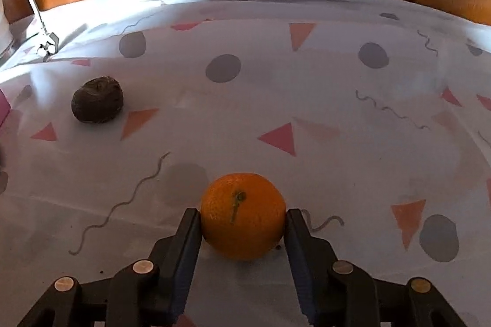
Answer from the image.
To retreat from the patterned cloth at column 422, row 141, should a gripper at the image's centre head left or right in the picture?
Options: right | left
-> left
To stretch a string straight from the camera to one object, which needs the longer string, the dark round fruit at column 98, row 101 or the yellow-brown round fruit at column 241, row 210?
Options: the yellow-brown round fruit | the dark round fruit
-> the dark round fruit
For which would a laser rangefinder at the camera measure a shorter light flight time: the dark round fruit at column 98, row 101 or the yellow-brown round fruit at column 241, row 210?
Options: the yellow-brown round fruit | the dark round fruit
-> the yellow-brown round fruit
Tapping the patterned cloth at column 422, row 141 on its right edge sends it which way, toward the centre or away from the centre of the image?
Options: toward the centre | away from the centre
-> toward the centre
